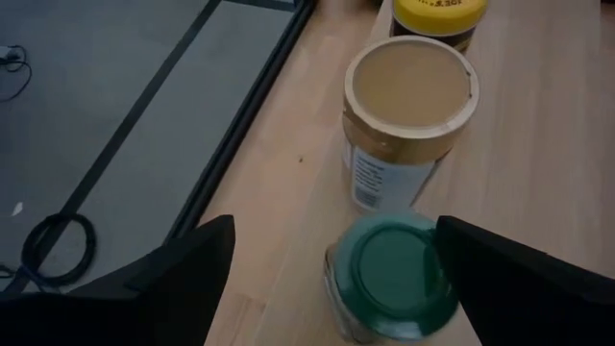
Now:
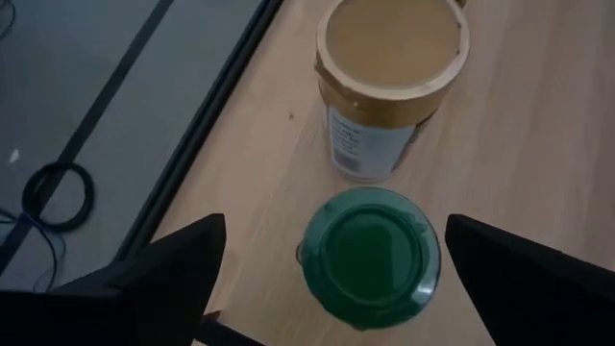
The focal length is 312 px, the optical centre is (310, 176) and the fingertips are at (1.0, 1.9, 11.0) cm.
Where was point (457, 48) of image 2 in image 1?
[469, 92]
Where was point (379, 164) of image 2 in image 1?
[399, 199]
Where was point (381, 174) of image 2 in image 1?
[400, 208]
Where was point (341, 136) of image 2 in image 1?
[365, 174]
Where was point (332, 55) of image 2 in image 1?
[359, 101]
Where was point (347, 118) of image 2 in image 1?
[373, 157]
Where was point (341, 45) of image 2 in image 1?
[367, 93]
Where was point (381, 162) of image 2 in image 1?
[401, 197]
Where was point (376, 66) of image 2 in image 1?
[399, 110]
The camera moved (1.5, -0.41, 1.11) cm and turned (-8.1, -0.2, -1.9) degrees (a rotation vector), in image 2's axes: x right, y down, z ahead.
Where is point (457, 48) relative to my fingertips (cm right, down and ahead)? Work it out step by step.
Match in image 1: (469, 92)
Lens distortion: small
Corrected for the turn = (469, 92) rotated by (8.1, 0.2, 1.9) degrees = (482, 48)
Shift in x = 482 - 457 = 25 px
Pixels from centre = 482 - 310 = 172 px
Depth = (focal length · move right - pixels from centre · move ahead) / shift = (312 · 1.5 - 172 · 1.11) / 25 = (468 - 190.92) / 25 = 277.08 / 25 = 11.1 cm
Right of the camera = (x - centre x) · depth / focal length = (457 - 310) · 11.1 / 312 = 5.2 cm
Down from the camera = (y - centre y) · depth / focal length = (48 - 176) · 11.1 / 312 = -4.6 cm
Offset = (right, down, depth) - fingertips = (5.2, -4.6, 11.1) - (1.0, 1.9, 11.0) = (4.2, -6.5, 0.1) cm
Between the fingers? no
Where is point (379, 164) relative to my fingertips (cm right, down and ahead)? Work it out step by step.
Match in image 1: (399, 199)
Lens distortion: small
Corrected for the turn = (399, 199) rotated by (8.1, 0.2, 1.9) degrees = (400, 158)
Shift in x = 400 - 379 = 21 px
Pixels from centre = 400 - 310 = 90 px
Depth = (focal length · move right - pixels from centre · move ahead) / shift = (312 · 1.5 - 90 · 1.11) / 21 = (468 - 99.9) / 21 = 368.1 / 21 = 17.5 cm
Right of the camera = (x - centre x) · depth / focal length = (379 - 310) · 17.5 / 312 = 3.9 cm
Down from the camera = (y - centre y) · depth / focal length = (164 - 176) · 17.5 / 312 = -0.7 cm
Offset = (right, down, depth) - fingertips = (3.9, -0.7, 17.5) - (1.0, 1.9, 11.0) = (2.9, -2.6, 6.5) cm
Between the fingers? no
